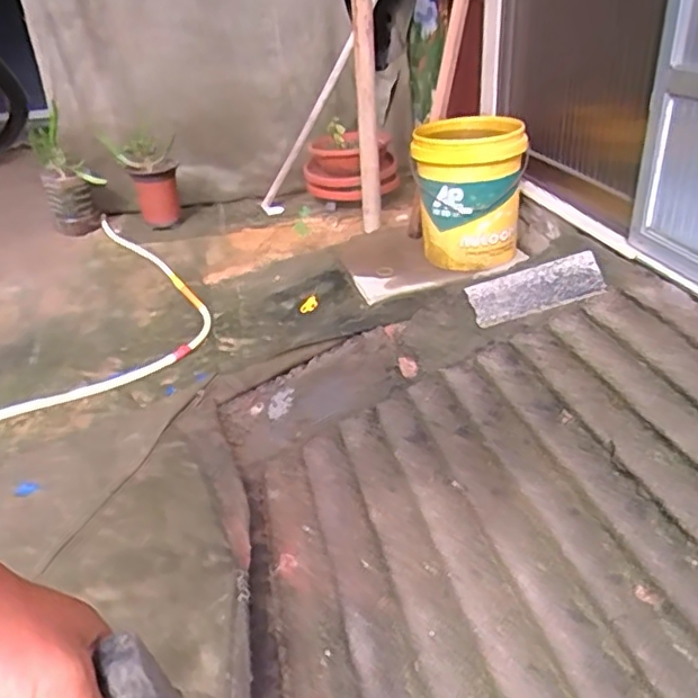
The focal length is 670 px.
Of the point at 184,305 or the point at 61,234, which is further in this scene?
the point at 61,234

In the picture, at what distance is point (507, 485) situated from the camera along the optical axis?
1.085m

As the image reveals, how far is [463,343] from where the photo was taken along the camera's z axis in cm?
143.7

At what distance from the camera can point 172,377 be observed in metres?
1.781

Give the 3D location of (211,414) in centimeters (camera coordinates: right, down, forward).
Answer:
(-32.6, 15.6, 159.4)

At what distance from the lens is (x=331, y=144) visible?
8.465 ft

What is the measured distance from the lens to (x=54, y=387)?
71.97 inches

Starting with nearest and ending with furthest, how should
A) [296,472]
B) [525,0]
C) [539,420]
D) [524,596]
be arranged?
1. [524,596]
2. [539,420]
3. [296,472]
4. [525,0]

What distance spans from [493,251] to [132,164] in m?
1.424

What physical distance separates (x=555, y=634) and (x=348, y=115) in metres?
2.084

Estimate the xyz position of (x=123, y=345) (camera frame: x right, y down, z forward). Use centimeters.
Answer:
(-64.6, -1.1, 193.2)

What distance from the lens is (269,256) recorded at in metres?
2.250

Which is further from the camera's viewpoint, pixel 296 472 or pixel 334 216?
pixel 334 216

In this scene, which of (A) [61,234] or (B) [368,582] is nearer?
(B) [368,582]

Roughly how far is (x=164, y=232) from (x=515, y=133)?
4.750 feet

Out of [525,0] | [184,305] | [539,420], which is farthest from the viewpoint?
[525,0]

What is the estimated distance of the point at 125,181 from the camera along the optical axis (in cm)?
249.3

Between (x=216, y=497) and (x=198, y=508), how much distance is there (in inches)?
1.62

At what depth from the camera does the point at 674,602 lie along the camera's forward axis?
830 millimetres

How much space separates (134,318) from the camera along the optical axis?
2.044 meters

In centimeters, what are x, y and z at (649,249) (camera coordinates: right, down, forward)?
(60.3, -20.0, 135.0)

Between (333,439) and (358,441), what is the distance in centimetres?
6.7

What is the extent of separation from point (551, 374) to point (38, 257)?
187.6 cm
